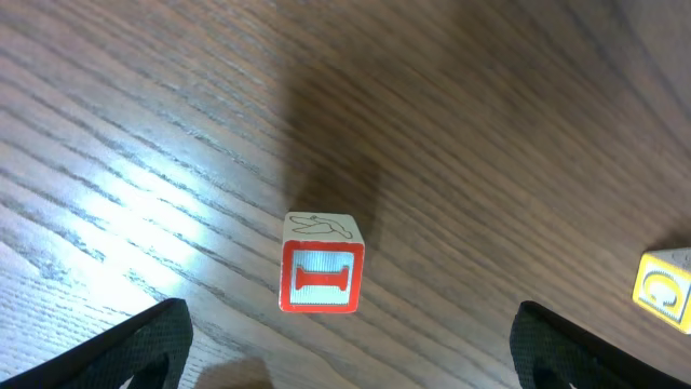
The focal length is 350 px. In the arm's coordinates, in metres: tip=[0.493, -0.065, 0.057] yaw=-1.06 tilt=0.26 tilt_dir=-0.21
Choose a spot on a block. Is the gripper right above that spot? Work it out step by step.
Block: pixel (322, 263)
Going straight down, the gripper lands at: (329, 262)
Offset right in the picture: about -0.002 m
Offset up in the picture: about 0.000 m
Picture right, in the arm's axes = (cos(yaw), sin(yaw)) = (cos(-1.06), sin(-1.06)) = (0.489, -0.872)
Picture up, in the arm's axes = (-sin(yaw), cos(yaw)) = (0.872, 0.489)
Move = offset right * picture right + offset up * picture up = -0.002 * (0.489, -0.872) + 0.000 * (0.872, 0.489) = (-0.001, 0.002) m
New position = tip + move = (0.493, -0.065) + (-0.001, 0.002) = (0.492, -0.063) m
Length of the move = sqrt((-0.001)^2 + 0.002^2) = 0.002 m
Lined up (within 0.02 m)? 0.002 < 0.02, so yes
